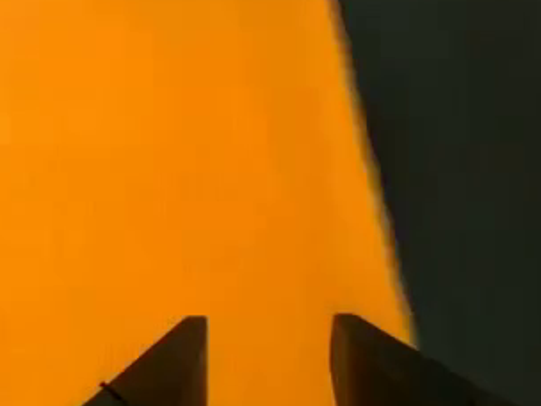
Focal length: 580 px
1. How much distance separates the camera from the spot at pixel column 125, row 248, in metres?
0.172 meters
2. I'd like to know the distance between the spot at pixel column 419, row 362 and the spot at pixel column 376, row 175. In metres, please.
0.109 meters
3. Farther one, the spot at pixel column 419, row 362 or the spot at pixel column 64, row 127?
the spot at pixel column 64, row 127
4. Are the camera and the spot at pixel column 486, row 326 separated by more than 0.33 meters?
no
5. From this vantage point, how far off is the spot at pixel column 18, row 373, in metres?
0.155 meters
6. For the log: distance between the spot at pixel column 486, row 326 and the spot at pixel column 125, row 248, in metres?
0.105 meters
